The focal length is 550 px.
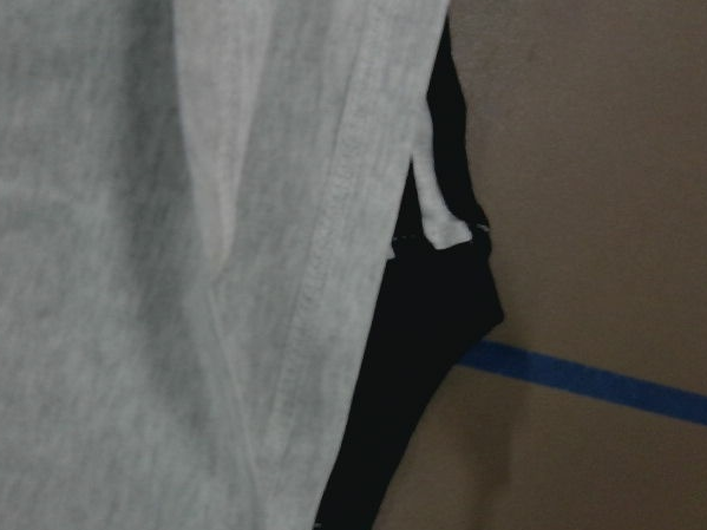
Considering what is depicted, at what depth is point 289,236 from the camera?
5.95 inches

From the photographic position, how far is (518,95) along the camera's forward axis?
17.3 centimetres

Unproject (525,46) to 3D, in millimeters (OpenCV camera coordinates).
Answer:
(55, -70, 174)

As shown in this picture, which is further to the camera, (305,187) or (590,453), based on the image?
(590,453)

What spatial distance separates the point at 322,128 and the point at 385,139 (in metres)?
0.02

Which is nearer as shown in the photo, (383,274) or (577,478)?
(383,274)

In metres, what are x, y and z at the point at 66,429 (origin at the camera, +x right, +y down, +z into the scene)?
(-0.075, 0.043, 0.143)

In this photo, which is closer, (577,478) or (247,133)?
(247,133)

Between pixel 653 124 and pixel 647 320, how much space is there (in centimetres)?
6.7

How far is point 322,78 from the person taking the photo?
0.15 metres

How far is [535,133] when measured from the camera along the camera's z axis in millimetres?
174

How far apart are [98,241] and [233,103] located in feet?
0.17

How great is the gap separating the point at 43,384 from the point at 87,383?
0.01 metres

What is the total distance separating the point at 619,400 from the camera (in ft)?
0.59

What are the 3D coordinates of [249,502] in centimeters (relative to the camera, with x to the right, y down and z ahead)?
(-2.9, 6.6, 15.2)

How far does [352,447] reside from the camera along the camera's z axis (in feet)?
0.52

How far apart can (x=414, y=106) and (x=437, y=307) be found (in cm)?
5.8

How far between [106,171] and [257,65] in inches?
1.95

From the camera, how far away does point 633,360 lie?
18.0cm

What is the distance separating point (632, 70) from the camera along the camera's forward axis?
0.598 ft

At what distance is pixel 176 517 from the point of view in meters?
0.15
